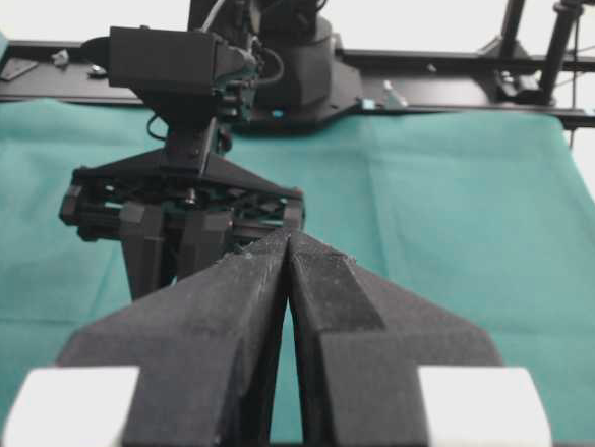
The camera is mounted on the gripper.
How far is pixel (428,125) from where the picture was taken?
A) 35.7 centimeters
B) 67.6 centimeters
B) 67.6 centimeters

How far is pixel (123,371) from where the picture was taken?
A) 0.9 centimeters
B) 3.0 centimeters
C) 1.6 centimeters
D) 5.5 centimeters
D) 5.5 centimeters

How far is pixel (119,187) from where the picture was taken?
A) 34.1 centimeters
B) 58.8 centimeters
A) 34.1 centimeters

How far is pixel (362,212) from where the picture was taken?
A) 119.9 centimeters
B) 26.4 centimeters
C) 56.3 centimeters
C) 56.3 centimeters

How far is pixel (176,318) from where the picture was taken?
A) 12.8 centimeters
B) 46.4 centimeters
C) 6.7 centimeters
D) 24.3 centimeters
C) 6.7 centimeters

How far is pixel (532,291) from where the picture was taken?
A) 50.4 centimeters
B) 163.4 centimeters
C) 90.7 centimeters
A) 50.4 centimeters

